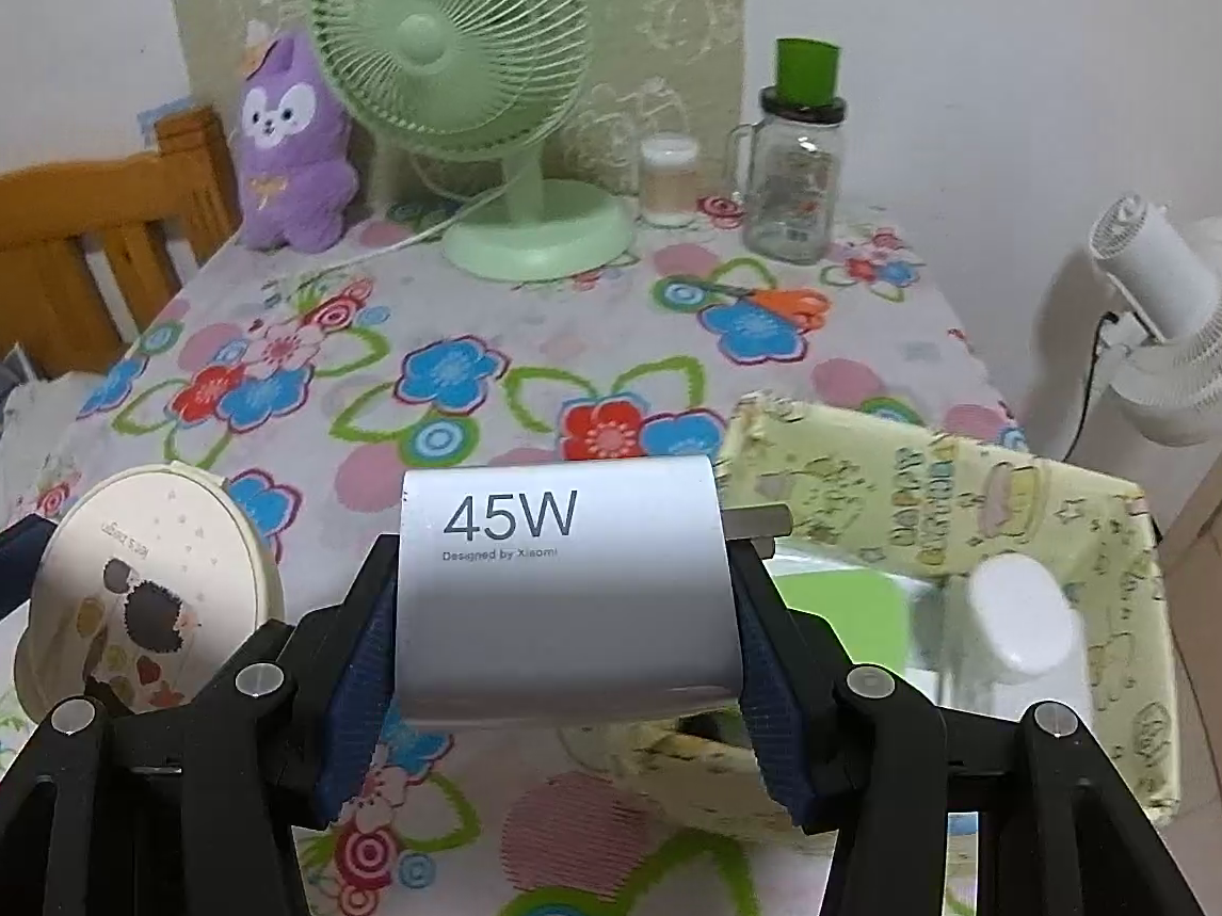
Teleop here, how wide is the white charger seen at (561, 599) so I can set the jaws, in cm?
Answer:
roughly 5.4 cm
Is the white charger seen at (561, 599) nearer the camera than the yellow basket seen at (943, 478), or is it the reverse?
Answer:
the white charger
